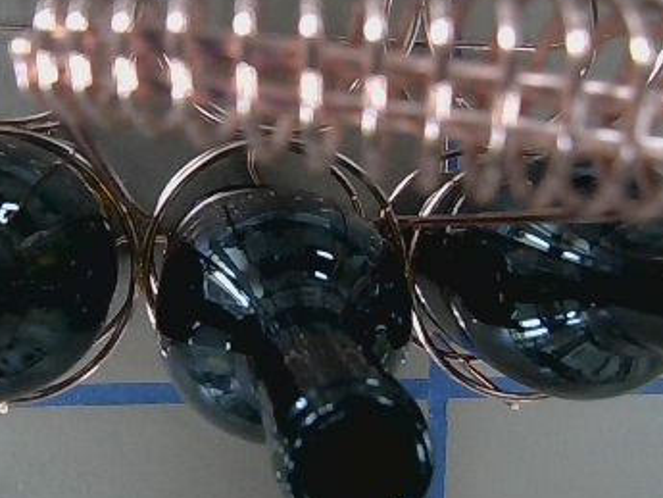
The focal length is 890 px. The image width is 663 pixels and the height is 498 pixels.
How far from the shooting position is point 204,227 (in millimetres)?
253

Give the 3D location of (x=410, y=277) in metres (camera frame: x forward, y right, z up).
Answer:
(0.306, 0.027, -0.010)

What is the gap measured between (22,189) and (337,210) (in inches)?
3.32

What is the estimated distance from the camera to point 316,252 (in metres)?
0.235

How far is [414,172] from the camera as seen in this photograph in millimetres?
406

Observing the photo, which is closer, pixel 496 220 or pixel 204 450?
pixel 496 220

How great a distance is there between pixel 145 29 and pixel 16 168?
0.148 meters

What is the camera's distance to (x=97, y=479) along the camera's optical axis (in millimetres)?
398

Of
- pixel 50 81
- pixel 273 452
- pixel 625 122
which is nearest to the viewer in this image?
pixel 50 81

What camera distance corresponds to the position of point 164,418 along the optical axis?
401mm

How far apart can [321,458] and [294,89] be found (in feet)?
0.259

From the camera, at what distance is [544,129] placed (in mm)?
104

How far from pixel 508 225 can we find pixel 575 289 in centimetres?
3.2

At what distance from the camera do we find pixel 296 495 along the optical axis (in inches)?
5.92

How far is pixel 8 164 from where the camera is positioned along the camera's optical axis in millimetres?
220

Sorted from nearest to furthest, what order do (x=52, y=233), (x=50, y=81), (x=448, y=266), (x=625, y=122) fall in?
(x=50, y=81) → (x=625, y=122) → (x=52, y=233) → (x=448, y=266)

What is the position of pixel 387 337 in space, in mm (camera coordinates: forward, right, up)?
(244, 15, -24)

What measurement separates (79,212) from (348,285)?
0.072m

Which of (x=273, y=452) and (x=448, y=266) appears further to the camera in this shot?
(x=448, y=266)

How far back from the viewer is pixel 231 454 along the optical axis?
0.408 meters

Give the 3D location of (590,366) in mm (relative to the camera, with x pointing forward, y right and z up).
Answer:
(248, 71, -32)

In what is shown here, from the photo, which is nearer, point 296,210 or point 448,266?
point 296,210

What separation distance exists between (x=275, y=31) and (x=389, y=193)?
0.087 meters
